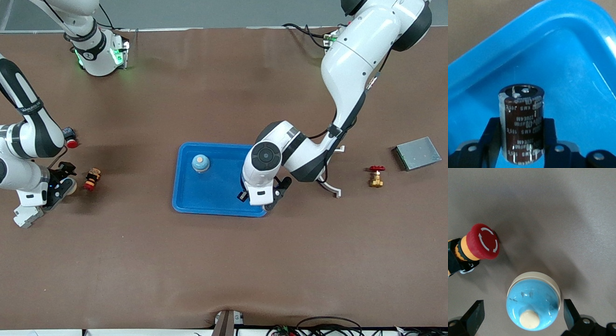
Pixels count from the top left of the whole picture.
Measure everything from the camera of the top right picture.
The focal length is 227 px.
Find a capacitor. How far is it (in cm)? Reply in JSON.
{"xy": [520, 122], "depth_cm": 14.1}
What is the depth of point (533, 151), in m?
0.147
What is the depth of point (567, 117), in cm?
18.8
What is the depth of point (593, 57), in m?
0.173
